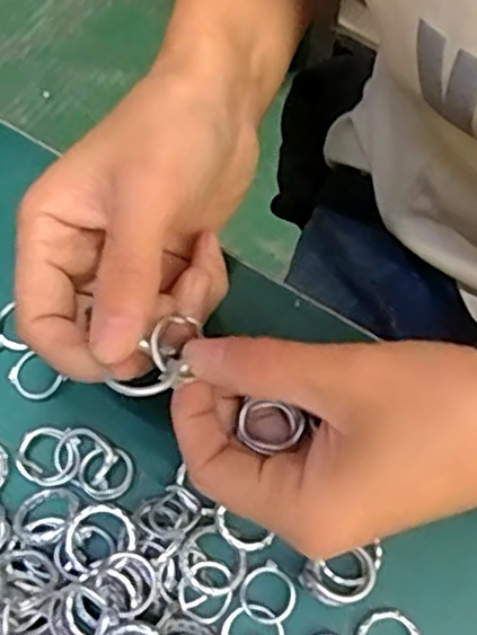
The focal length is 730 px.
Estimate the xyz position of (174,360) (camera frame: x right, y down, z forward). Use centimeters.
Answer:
(-2.0, 1.3, 22.3)

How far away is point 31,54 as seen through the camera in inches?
49.70

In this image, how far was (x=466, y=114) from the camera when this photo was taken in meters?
0.252

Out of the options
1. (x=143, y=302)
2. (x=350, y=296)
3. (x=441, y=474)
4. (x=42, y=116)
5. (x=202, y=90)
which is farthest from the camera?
(x=42, y=116)

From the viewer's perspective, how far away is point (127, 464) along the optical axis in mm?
276

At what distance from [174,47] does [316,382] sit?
0.135 metres

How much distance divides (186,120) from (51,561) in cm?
15.9

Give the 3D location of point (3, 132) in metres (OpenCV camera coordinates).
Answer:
(-0.104, -0.082, 0.327)

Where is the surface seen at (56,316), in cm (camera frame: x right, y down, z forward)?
(-5.7, 0.0, 23.2)

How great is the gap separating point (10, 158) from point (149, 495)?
15.9 cm

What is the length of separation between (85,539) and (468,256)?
0.755 ft

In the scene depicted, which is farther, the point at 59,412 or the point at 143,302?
the point at 59,412

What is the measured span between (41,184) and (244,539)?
0.143 metres

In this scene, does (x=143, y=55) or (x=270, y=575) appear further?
(x=143, y=55)

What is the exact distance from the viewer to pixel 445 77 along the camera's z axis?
24.7 cm

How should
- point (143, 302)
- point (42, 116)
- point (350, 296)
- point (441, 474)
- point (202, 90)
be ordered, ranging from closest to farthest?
point (441, 474)
point (143, 302)
point (202, 90)
point (350, 296)
point (42, 116)

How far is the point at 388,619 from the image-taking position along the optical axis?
26.0 cm

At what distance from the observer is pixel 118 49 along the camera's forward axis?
1.229 meters

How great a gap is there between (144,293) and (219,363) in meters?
0.031

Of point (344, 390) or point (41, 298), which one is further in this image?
point (41, 298)

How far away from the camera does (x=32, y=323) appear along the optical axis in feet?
0.755

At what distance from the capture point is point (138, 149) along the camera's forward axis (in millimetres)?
226

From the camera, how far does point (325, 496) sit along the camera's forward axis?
7.80 inches
